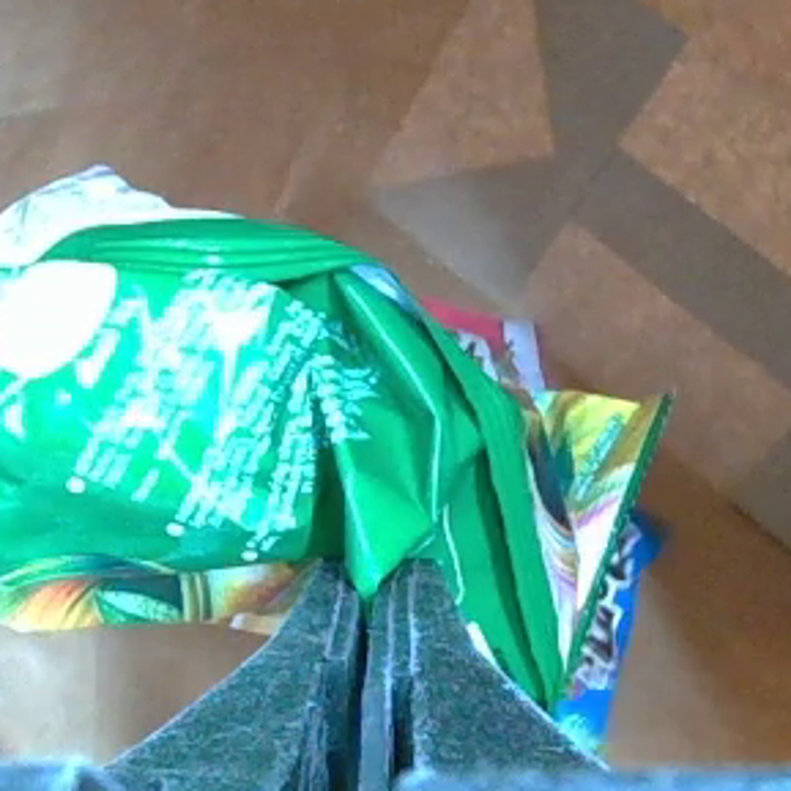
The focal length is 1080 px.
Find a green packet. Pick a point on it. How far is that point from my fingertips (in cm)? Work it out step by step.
Where the fingertips would meet: pixel (377, 575), depth: about 14.9 cm
Green packet: pixel (138, 409), depth: about 12.3 cm
Ahead = object depth - fingertip depth = 12.3 - 14.9 = -2.6 cm
Right of the fingertips: about -2.6 cm
Down from the fingertips: about -2.2 cm
Straight-line distance = sqrt(ahead^2 + right^2 + down^2) = sqrt((-2.6)^2 + (-2.6)^2 + (-2.2)^2) = 4.3 cm
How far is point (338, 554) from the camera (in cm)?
13.3
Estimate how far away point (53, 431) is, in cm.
12.0
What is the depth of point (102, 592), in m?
0.136
